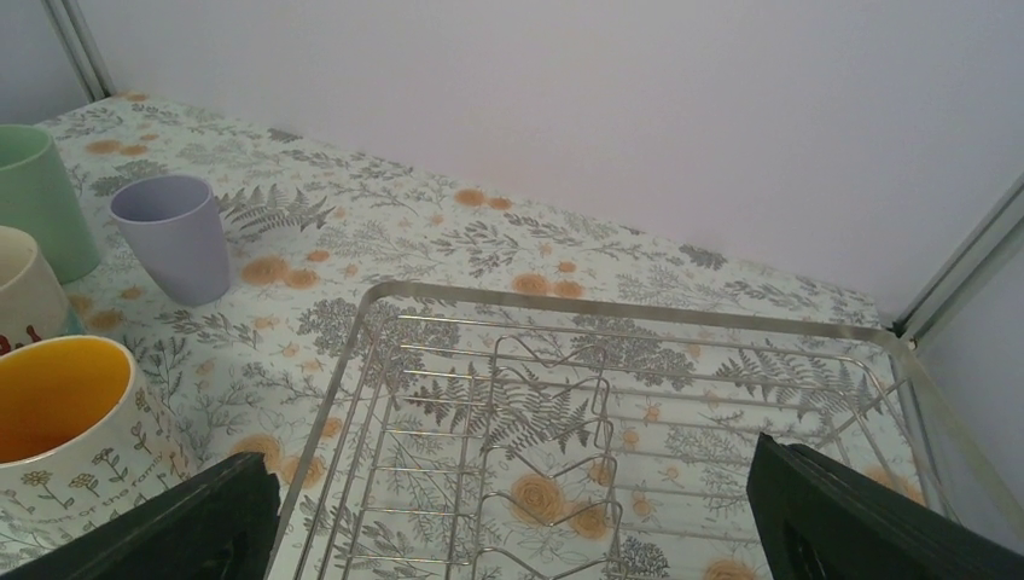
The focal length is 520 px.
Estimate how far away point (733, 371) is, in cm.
49.7
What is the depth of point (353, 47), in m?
0.638
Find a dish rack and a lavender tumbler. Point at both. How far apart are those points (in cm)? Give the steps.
Dish rack: at (556, 419), depth ~ 43.9 cm
Lavender tumbler: at (179, 238), depth ~ 43.4 cm
Gap across the image ~ 35.3 cm
Depth gap = 43.9 - 43.4 = 0.5 cm
Total distance = sqrt(gap across the image**2 + depth gap**2) = sqrt(35.3**2 + 0.5**2) = 35.3 cm
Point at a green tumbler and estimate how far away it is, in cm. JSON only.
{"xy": [40, 210], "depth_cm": 45.0}
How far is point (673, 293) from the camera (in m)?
0.573
